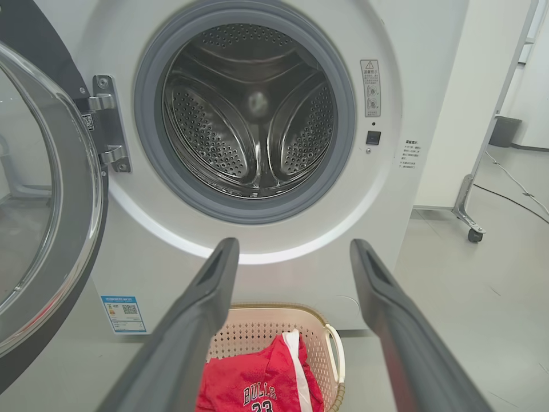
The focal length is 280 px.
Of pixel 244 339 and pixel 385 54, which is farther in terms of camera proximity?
pixel 244 339

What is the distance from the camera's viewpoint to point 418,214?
1.207 metres

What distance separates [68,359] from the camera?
566 millimetres

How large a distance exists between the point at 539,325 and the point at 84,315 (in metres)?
1.183

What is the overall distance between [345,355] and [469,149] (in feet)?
3.222

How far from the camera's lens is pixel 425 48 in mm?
379

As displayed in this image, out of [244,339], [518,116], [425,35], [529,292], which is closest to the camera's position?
[425,35]

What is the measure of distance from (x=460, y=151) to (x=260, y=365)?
3.704 ft

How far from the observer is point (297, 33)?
0.387m

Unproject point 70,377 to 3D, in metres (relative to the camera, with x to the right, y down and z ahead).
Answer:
(-0.388, 0.326, 0.532)

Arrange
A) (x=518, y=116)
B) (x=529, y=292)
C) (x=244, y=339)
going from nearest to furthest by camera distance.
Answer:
1. (x=244, y=339)
2. (x=529, y=292)
3. (x=518, y=116)

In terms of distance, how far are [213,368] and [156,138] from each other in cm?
38.0

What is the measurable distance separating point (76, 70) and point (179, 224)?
25.7 cm

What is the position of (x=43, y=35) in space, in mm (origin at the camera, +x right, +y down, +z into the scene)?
(-240, -177, 306)

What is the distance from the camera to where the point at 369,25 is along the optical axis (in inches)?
14.88

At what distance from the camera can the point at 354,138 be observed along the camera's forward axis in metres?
0.452

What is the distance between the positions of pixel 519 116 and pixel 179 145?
3.340m

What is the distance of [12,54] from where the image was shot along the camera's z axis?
0.829ft

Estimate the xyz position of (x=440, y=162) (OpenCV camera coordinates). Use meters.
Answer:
(0.694, -0.181, 1.118)

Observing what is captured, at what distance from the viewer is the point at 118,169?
0.464 m

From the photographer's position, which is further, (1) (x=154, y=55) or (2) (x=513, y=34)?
(2) (x=513, y=34)

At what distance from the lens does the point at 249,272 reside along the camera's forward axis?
55.8 centimetres

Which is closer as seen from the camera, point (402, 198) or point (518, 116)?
point (402, 198)
